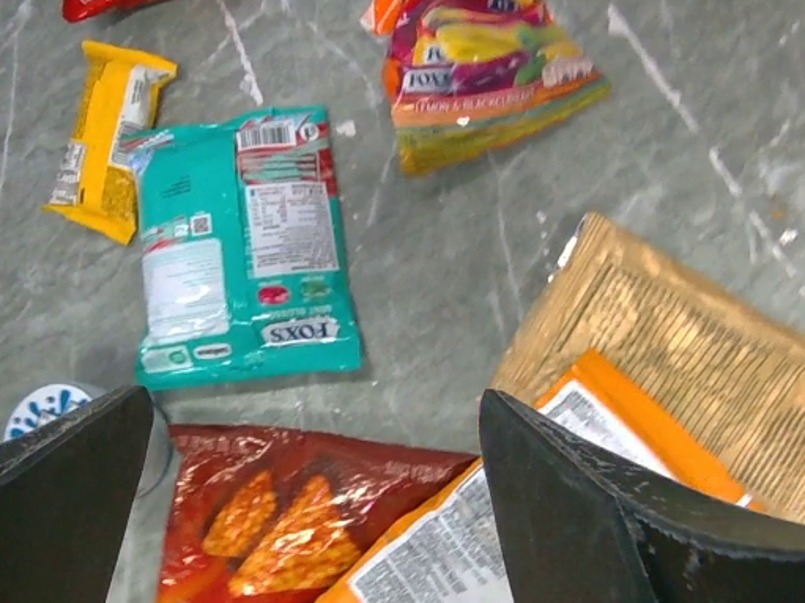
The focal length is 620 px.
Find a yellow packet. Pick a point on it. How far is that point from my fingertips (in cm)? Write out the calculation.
Where the fingertips would meet: at (342, 408), depth ≈ 14.9 cm
Yellow packet: at (112, 137), depth ≈ 40.0 cm
Ahead = object depth - fingertip depth = 40.0 - 14.9 = 25.1 cm
Right of the fingertips ≈ -14.8 cm
Down from the fingertips ≈ -14.4 cm
Straight-line distance = √(ahead² + right² + down²) = √(25.1² + (-14.8)² + (-14.4)²) = 32.5 cm
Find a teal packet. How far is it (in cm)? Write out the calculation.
Pixel: (248, 247)
Edges: (143, 256), (344, 236)
Apparent size = √((344 - 143)² + (256 - 236)²) = 202 px
True size ≈ 12.2 cm
Distance from the camera = focal length · true size / apparent size = 620 · 12.2 / 202 = 37.4 cm
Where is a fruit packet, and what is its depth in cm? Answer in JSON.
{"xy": [482, 36], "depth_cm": 34.5}
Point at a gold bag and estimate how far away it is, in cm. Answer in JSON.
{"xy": [701, 342], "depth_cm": 29.7}
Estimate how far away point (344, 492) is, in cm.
31.0
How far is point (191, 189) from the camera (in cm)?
37.5
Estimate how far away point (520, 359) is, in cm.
31.7
